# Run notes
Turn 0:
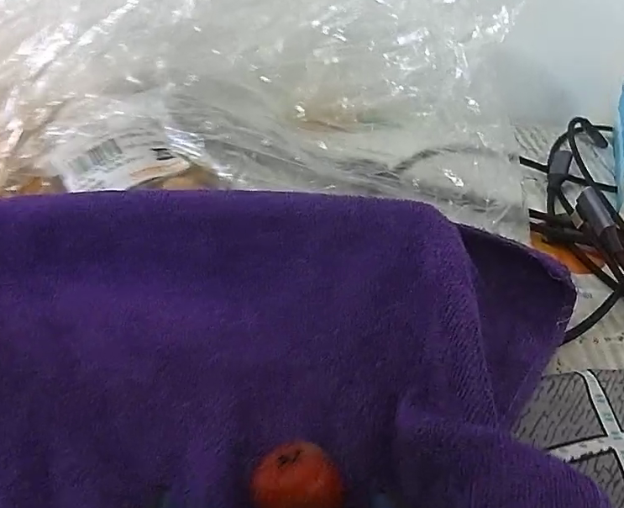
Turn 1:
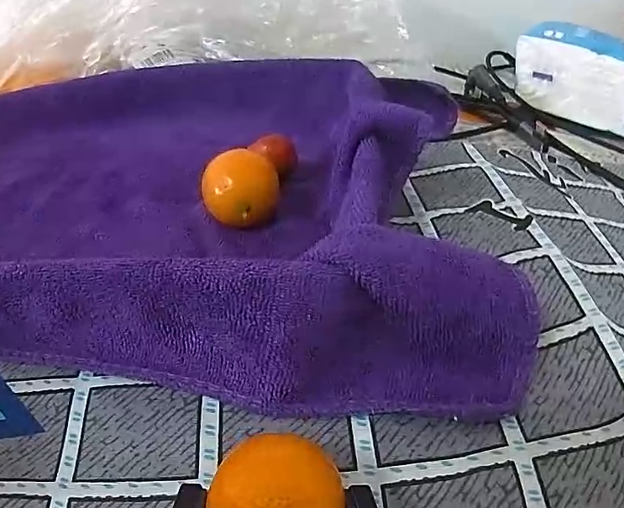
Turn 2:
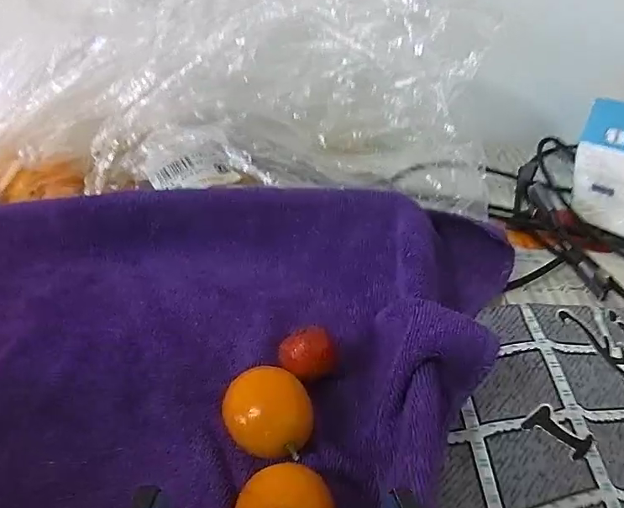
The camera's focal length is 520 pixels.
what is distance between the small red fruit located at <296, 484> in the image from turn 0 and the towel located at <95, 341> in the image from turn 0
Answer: about 9.4 cm
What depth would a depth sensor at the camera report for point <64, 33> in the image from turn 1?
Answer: about 37.6 cm
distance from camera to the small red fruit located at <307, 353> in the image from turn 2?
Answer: about 19.4 cm
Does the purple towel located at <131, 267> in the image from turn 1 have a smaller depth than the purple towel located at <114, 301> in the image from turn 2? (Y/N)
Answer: Y
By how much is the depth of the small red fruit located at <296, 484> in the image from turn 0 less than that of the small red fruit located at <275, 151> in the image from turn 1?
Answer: 11.4 cm
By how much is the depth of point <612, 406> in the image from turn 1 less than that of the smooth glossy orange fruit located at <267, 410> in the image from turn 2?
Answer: 3.6 cm
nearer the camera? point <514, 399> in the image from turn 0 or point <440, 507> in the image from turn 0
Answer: point <440, 507> in the image from turn 0
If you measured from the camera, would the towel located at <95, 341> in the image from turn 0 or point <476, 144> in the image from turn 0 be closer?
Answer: the towel located at <95, 341> in the image from turn 0
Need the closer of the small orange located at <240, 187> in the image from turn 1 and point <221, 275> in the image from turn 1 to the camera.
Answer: point <221, 275> in the image from turn 1
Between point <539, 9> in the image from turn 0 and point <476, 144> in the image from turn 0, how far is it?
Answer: about 14.6 cm
